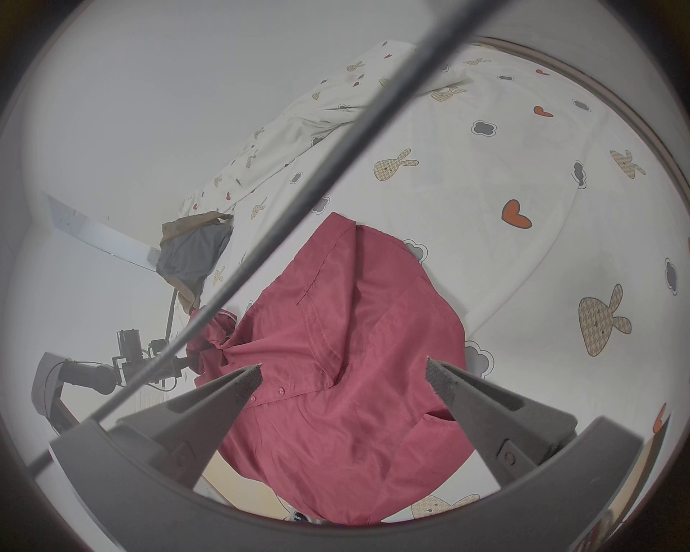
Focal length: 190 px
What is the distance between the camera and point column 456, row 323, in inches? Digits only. 6.3
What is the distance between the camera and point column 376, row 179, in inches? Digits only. 12.1
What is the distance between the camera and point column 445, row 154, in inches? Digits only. 9.7
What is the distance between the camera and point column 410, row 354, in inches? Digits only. 6.9
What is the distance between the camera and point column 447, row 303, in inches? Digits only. 6.7
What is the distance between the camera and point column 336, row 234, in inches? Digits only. 11.8
